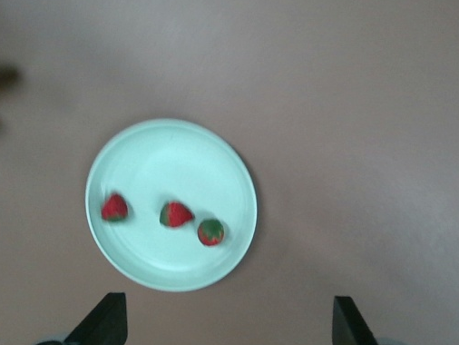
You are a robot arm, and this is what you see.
The approach-axis offset between the TCP and the small red strawberry @ (175, 214) is 9.5 in.
In the gripper frame, the vertical correction needed to align with the mint-green plate @ (160, 161) is 2.6 in up.
In the pointing direction, the distance still to close between the jaws and the mint-green plate @ (160, 161) is 10.2 in.
The left-right offset of the mint-green plate @ (160, 161) with respect to the end effector is 3.9 in left.
